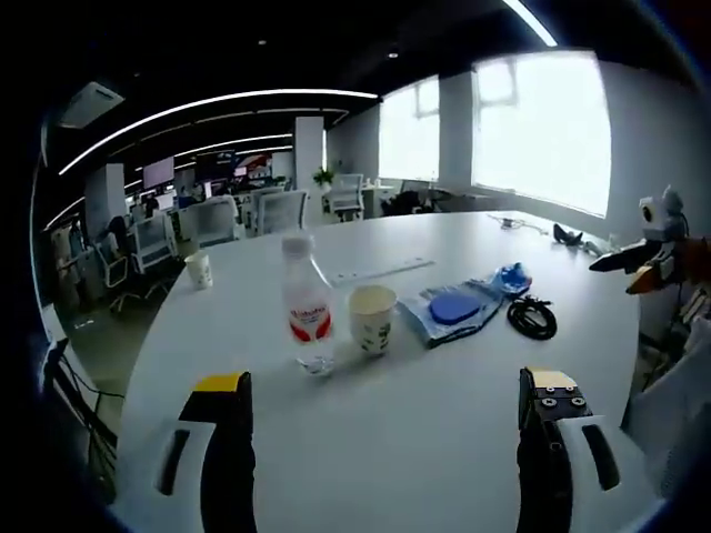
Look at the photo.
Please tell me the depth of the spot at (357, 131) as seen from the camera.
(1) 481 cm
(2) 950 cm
1

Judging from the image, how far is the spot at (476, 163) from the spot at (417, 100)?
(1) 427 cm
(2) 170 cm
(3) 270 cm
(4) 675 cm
2

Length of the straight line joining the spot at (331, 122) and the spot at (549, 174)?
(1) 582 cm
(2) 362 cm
1

